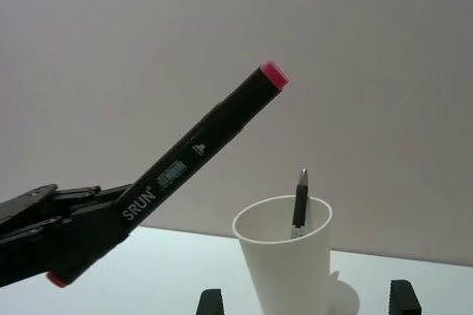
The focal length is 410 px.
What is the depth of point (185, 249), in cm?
55.5
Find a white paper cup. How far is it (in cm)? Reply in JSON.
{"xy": [289, 269], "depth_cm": 33.3}
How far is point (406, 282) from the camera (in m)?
0.163
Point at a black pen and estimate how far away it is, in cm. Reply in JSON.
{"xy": [297, 222], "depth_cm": 38.4}
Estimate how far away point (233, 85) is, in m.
0.473
